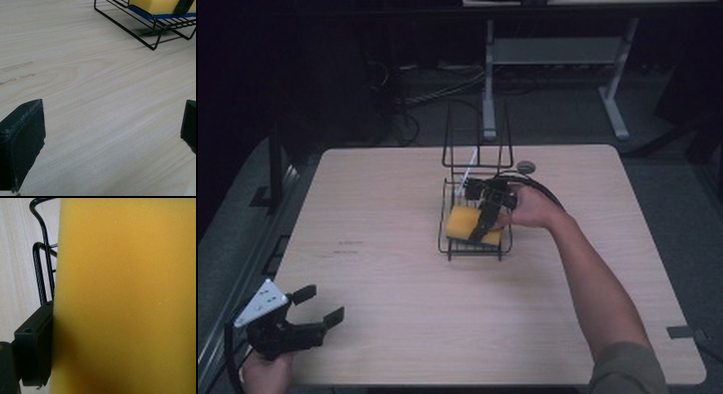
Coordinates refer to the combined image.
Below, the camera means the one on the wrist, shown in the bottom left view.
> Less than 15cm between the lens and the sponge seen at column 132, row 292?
Yes.
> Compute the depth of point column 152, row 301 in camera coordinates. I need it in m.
0.065
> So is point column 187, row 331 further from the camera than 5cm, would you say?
Yes.
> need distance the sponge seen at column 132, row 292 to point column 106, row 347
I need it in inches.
0.9
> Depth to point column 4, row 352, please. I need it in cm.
6.3
